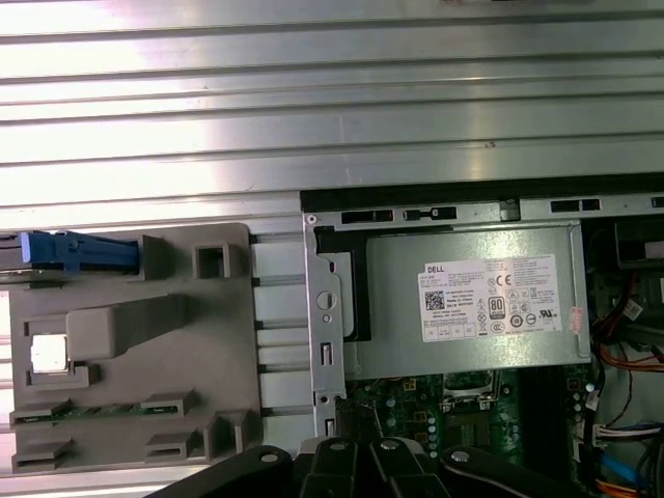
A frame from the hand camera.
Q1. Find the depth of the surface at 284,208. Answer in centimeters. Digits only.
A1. 38.2

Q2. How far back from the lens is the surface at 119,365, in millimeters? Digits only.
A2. 366

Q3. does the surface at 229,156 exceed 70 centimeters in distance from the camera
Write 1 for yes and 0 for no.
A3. 0

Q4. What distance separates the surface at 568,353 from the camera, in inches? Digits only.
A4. 8.8

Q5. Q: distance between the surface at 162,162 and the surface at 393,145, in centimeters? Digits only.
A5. 21.7

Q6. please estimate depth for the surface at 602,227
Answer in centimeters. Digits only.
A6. 23.6

